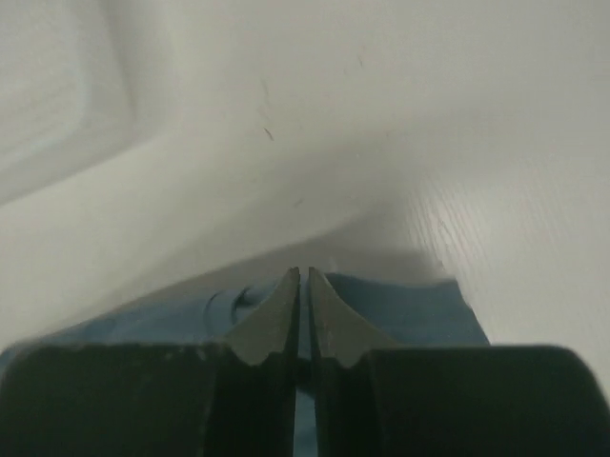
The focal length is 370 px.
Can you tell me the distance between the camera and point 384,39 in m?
0.328

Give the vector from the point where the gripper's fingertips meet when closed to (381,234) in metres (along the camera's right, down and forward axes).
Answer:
(0.068, -0.017, 0.178)

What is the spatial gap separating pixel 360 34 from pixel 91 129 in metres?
0.292

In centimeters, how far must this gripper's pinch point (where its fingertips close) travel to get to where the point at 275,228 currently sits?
20.5

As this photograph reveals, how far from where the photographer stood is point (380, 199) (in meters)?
0.328

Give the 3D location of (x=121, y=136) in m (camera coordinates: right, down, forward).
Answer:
(-0.193, -0.102, 0.387)

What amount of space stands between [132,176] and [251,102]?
14.9 centimetres

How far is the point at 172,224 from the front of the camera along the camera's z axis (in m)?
0.377

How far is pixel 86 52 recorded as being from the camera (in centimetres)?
39.9

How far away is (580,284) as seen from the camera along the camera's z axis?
293mm

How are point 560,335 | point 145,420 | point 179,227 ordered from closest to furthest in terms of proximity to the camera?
1. point 145,420
2. point 560,335
3. point 179,227

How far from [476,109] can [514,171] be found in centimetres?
6.1

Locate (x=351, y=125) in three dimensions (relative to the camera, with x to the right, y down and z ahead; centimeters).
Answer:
(4.0, -9.8, 33.4)

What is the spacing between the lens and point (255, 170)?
35.6 cm

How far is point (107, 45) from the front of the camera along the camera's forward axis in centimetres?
39.2

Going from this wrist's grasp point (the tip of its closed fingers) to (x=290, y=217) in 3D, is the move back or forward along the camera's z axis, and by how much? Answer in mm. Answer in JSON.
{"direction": "forward", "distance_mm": 198}

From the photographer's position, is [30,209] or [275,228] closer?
[275,228]

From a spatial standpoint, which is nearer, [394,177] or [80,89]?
[394,177]

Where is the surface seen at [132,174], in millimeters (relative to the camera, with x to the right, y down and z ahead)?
(-181, -62, 388)

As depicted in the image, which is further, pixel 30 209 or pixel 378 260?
pixel 30 209

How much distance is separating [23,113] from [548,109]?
0.536m

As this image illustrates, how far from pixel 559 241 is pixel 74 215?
47.3 cm

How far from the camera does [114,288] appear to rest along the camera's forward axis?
397 millimetres

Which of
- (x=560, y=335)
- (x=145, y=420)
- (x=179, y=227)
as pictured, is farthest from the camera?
(x=179, y=227)

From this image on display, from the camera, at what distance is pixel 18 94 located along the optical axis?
1.386 feet

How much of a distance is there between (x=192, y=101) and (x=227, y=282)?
0.606 feet

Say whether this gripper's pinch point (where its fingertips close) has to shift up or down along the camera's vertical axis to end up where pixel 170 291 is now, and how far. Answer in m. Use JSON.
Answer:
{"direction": "down", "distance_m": 0.042}
